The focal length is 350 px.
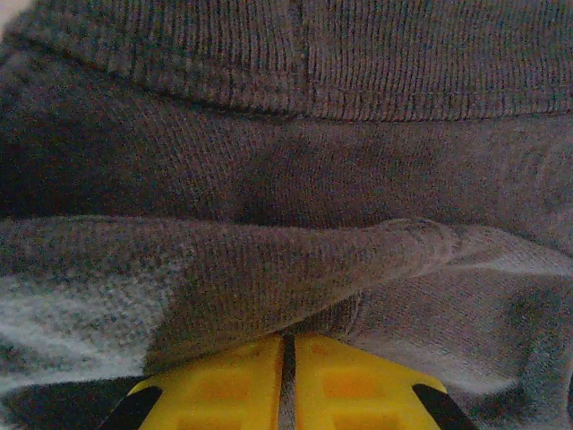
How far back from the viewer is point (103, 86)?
0.068 m

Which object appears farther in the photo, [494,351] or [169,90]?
[494,351]

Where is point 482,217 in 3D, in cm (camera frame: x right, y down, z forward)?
(5.2, 0.0, 9.1)

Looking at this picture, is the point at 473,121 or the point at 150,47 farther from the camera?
the point at 473,121

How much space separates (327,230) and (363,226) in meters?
0.012

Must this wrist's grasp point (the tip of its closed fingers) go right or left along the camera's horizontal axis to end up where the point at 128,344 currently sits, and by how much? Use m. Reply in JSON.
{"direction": "left", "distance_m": 0.027}

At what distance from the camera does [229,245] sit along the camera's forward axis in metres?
0.067

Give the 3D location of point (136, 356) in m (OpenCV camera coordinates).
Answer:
(-0.025, 0.024, 0.061)

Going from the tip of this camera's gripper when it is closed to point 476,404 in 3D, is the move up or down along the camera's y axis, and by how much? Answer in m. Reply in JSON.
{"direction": "down", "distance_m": 0.021}

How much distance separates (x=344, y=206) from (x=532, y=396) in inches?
3.09

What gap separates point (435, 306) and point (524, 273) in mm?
27

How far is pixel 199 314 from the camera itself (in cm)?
6.3

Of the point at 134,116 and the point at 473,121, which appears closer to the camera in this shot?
the point at 134,116

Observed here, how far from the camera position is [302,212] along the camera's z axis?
85 mm

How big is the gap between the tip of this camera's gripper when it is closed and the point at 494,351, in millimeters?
58

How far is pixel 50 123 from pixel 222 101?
0.110ft

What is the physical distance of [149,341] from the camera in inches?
2.39

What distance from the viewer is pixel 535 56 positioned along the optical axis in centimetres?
9.1

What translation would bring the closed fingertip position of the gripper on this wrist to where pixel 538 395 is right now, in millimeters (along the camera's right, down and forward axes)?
(72, 15, 5)

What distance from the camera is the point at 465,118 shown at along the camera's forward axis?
0.090m

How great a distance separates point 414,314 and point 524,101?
0.062 metres

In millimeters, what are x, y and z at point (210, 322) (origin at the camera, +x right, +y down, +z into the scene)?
(-13, 20, 65)

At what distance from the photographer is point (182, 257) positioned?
61 mm

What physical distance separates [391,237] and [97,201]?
0.213 feet

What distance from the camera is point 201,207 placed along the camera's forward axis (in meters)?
0.077
